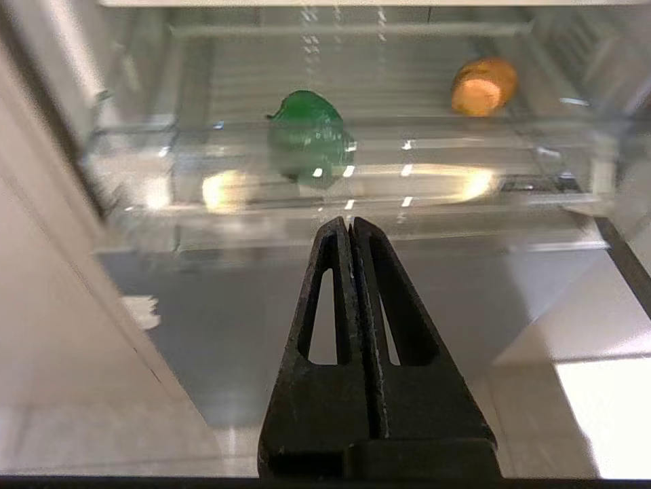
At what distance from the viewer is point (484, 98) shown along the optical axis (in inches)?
19.55

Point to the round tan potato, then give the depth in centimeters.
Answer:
(483, 86), 49.0 centimeters

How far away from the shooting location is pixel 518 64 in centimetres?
50.6

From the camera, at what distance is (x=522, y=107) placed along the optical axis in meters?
0.503

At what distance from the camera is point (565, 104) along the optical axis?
0.470m

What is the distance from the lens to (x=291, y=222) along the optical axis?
1.605 feet

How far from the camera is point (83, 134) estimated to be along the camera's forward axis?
45.7cm

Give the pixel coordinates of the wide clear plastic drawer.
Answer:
[351,204]

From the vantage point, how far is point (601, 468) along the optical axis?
1.138 meters

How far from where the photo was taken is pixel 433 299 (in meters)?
0.617
